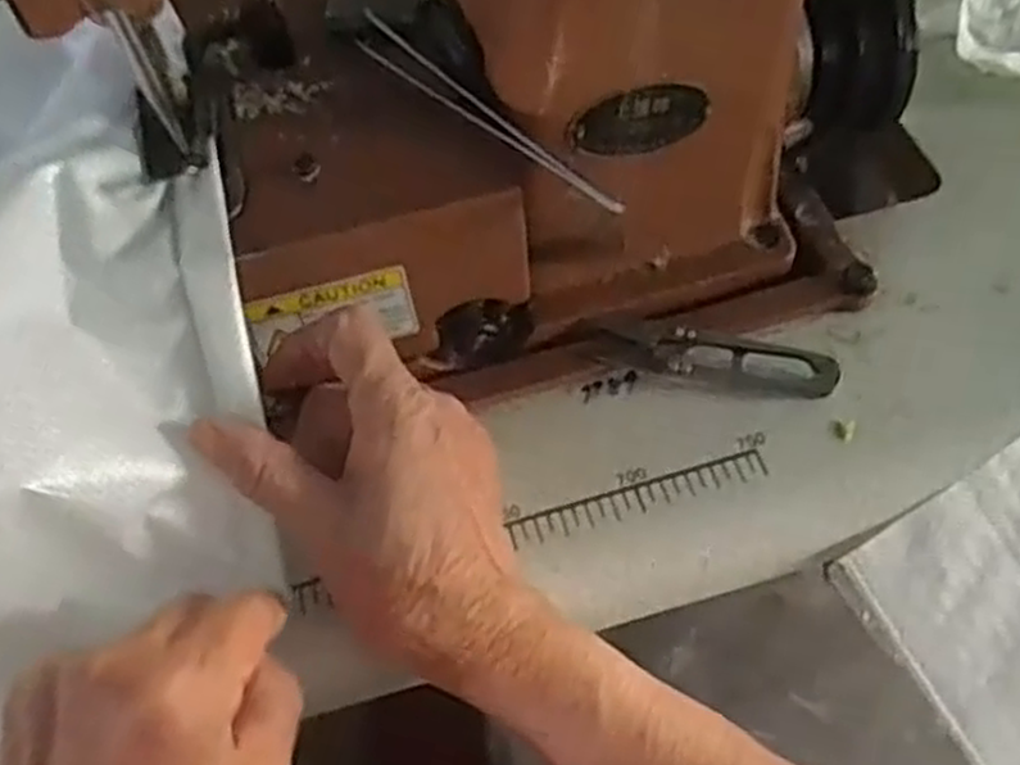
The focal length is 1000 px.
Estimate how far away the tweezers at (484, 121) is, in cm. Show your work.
Edge pixels: (363, 14), (621, 213)
Real span across the view ≈ 11.7 cm
Span in the image = √((621 - 363)² + (213 - 14)²) = 326 px
Depth = focal length · real span / span in the image = 1000 · 11.7 / 326 = 35.9 cm
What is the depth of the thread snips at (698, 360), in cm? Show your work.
Edge pixels: (587, 331), (839, 381)
Real span across the view ≈ 10.6 cm
Span in the image = √((839 - 587)² + (381 - 331)²) = 257 px
Depth = focal length · real span / span in the image = 1000 · 10.6 / 257 = 41.2 cm
